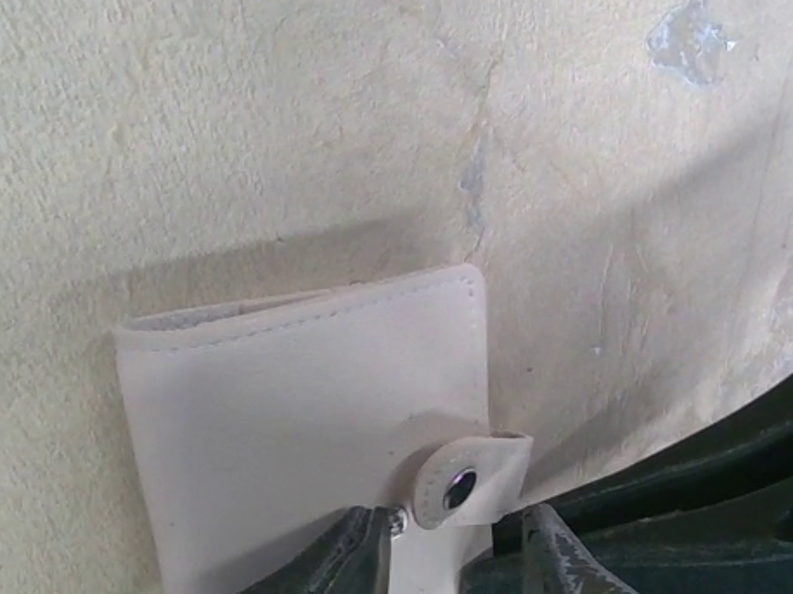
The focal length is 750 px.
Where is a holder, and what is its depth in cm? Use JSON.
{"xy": [284, 407], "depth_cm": 13.7}
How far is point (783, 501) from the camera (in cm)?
13.3
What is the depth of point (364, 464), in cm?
15.2
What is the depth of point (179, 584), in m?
0.136
